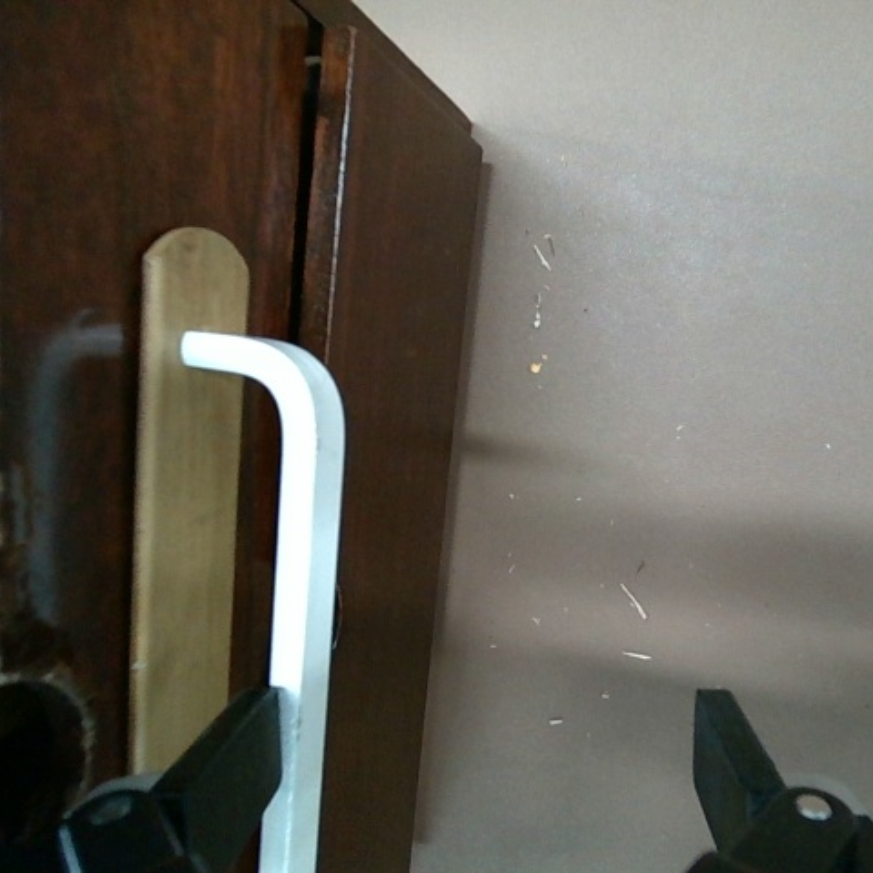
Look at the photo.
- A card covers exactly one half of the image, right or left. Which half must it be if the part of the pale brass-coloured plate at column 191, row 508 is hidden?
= left
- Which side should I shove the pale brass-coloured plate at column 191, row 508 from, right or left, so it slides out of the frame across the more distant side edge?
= left
